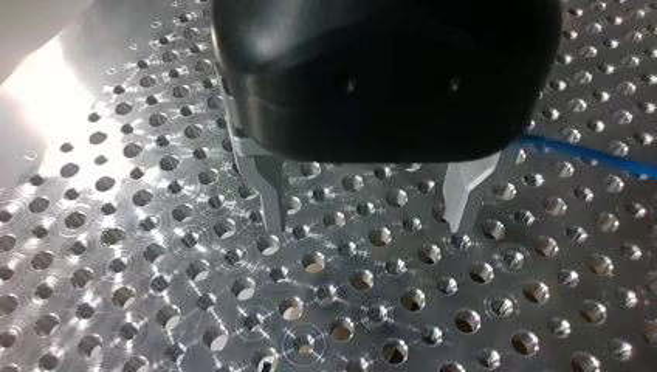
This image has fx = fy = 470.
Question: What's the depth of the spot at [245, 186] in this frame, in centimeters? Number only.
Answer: 20.6

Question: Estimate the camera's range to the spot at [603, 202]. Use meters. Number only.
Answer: 0.192

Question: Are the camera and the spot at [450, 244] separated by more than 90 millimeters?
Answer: Yes.

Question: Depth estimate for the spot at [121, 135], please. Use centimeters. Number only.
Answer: 22.3

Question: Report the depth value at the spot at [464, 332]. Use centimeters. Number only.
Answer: 17.3

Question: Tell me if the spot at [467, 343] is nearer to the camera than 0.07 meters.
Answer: No.

